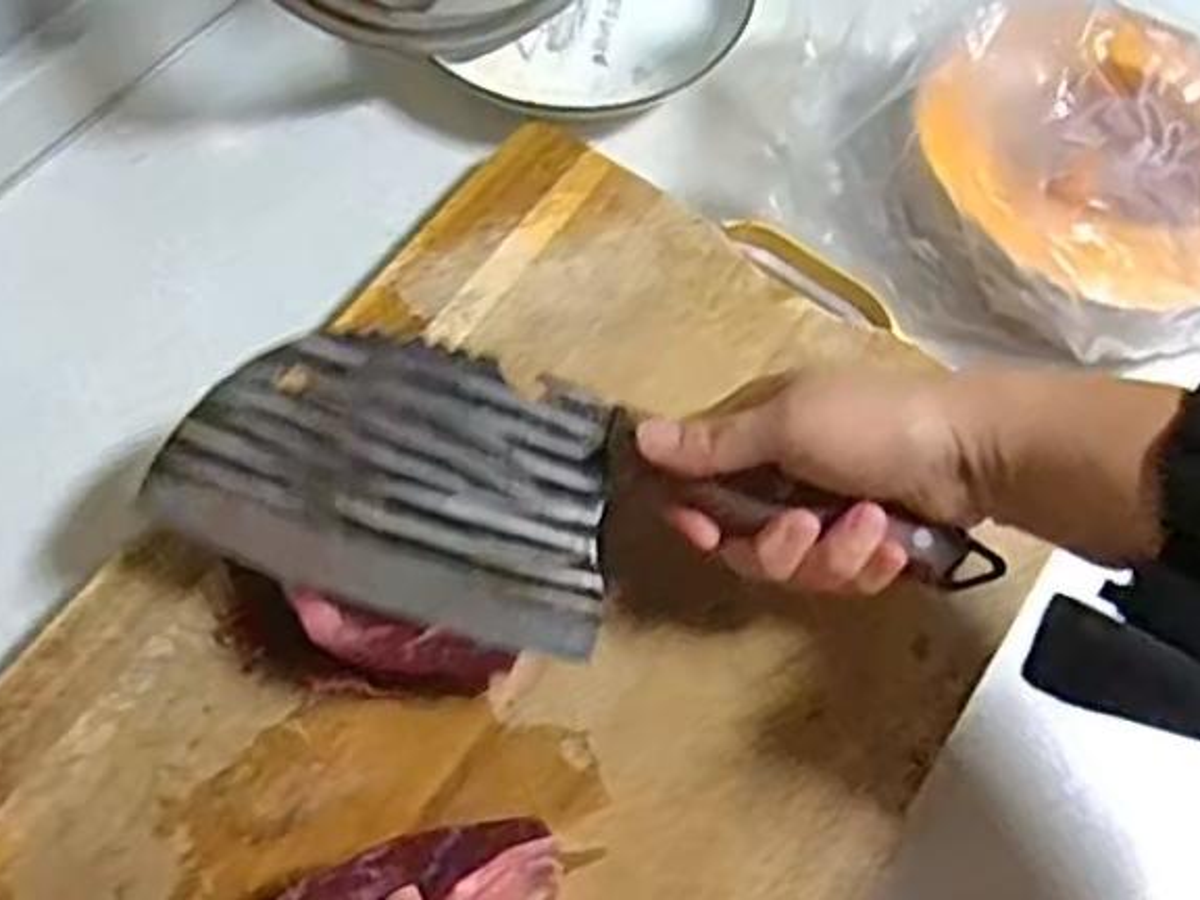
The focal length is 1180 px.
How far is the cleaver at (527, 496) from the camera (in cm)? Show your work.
Opposite edges: (271, 352), (982, 585)
Real span ≈ 25.5 cm
Span in the image = √((982 − 271)² + (585 − 352)²) = 748 px
Distance from the camera = focal length × real span ÷ span in the image = 1180 × 25.5 ÷ 748 = 40.2 cm
